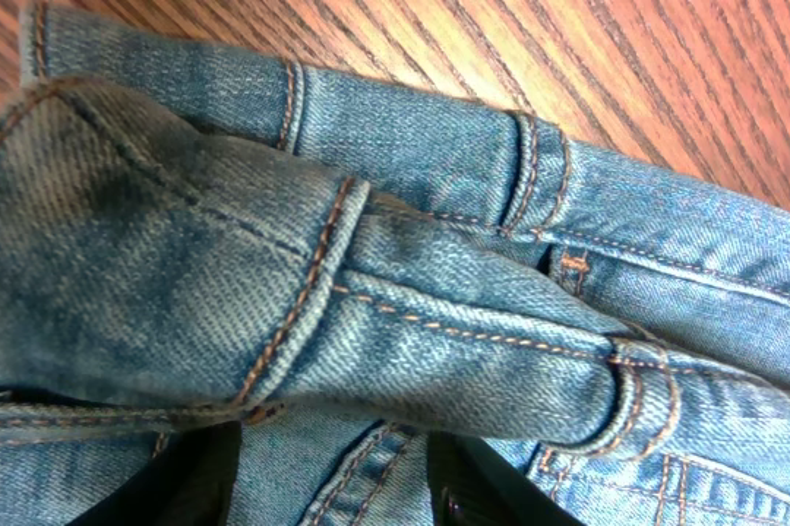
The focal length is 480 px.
Is the denim less than 2.2 centimetres away from the gripper tips or not?
=> Nope
